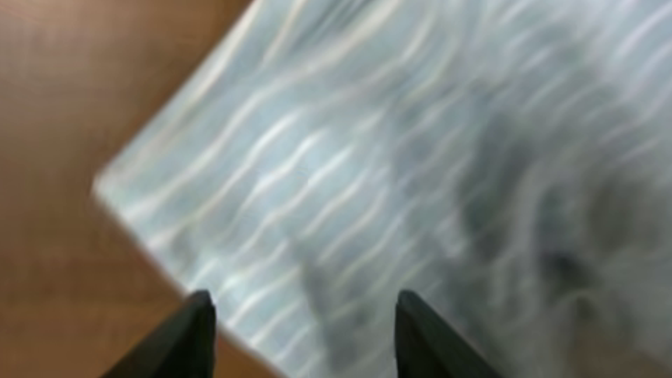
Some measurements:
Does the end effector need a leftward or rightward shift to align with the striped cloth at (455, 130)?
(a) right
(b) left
a

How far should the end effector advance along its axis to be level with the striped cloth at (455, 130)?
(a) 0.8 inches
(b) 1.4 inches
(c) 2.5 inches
c

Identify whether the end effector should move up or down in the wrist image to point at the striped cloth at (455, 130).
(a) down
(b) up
b

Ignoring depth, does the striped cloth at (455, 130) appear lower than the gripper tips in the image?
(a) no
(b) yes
a

